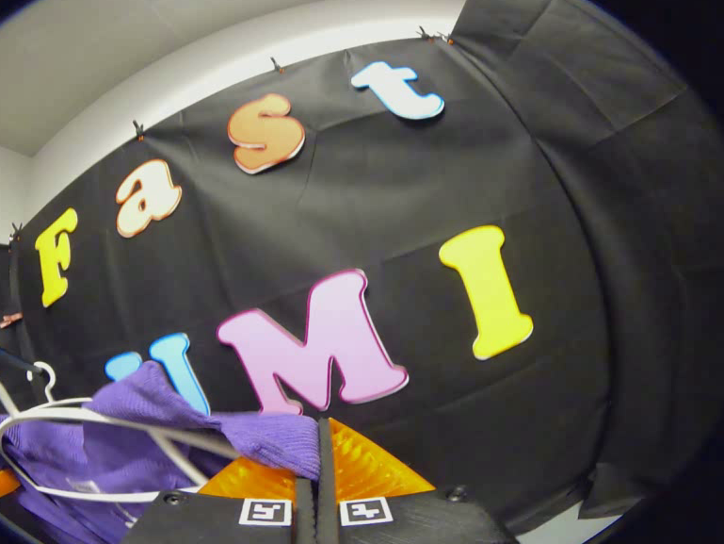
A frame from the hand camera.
[INFO] the surface at [104, 303] z-depth: 0.583 m
[INFO] the surface at [122, 194]/the surface at [467, 440] farther from lens: the surface at [122, 194]
[INFO] range to the surface at [146, 183]: 0.651 m
[INFO] 3D distance between the surface at [434, 176] and the surface at [104, 303]: 0.915 m
[INFO] depth reading for the surface at [388, 118]: 0.679 m
[INFO] camera-to-surface at [434, 176] distance: 0.641 m
